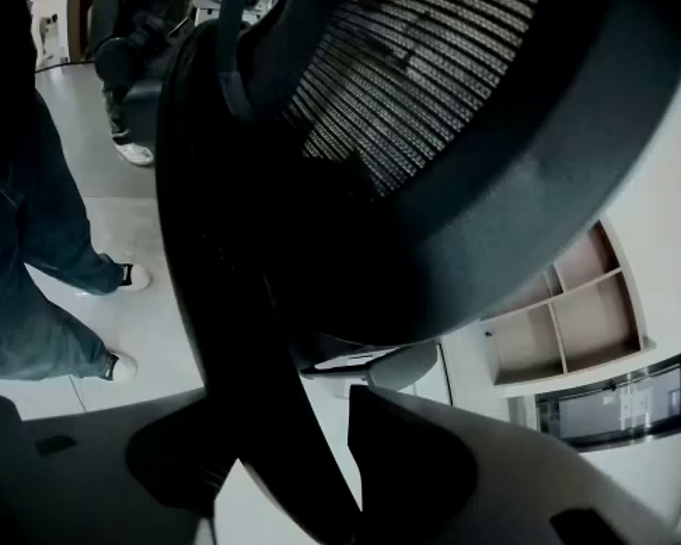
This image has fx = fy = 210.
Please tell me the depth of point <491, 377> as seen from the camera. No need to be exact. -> From the viewpoint of this photo, point <491, 377> is 707 mm away.
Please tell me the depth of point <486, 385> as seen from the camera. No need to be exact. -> From the viewpoint of this photo, point <486, 385> is 672 mm away.
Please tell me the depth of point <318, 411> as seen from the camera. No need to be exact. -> From the viewpoint of this photo, point <318, 411> is 961 mm away.
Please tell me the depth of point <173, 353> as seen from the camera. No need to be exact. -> From the viewpoint of this photo, point <173, 353> is 704 mm away.
